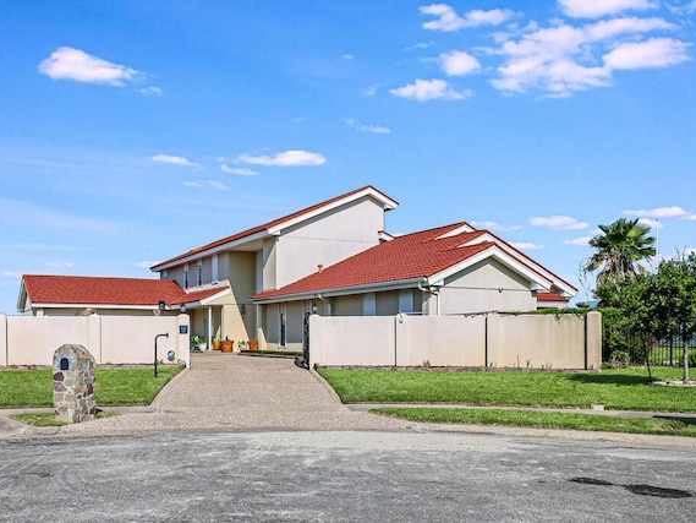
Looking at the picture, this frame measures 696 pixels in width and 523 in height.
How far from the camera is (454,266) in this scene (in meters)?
29.4

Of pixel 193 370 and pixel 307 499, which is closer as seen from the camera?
pixel 307 499

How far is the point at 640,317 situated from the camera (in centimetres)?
2192

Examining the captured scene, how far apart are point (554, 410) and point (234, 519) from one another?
40.0 feet

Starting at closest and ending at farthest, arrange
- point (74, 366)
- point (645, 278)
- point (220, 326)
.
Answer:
point (74, 366)
point (645, 278)
point (220, 326)

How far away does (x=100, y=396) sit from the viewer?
20.6m

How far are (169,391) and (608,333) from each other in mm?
15447

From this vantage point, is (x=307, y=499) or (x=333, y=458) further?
(x=333, y=458)

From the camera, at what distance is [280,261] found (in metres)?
39.8

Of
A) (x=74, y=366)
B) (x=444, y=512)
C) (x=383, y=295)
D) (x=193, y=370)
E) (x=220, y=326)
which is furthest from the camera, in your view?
(x=220, y=326)

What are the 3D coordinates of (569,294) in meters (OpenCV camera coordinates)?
(9.21, 1.38, 33.84)

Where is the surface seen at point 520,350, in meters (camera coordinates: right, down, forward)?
(5.82, 3.02, 27.46)

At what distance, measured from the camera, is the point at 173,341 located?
28.5m

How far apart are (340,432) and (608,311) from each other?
16273 mm

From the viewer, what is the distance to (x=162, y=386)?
22.8 metres

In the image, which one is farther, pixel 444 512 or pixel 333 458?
pixel 333 458

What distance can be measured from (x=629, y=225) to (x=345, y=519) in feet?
125

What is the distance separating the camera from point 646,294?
22.1 meters

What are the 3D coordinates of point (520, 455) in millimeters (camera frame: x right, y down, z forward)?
(2594, 2908, 12232)

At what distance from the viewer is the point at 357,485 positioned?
9.53 metres

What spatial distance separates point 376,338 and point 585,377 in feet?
22.5

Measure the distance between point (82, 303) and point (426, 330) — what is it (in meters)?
24.5

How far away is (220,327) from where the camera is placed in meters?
43.4
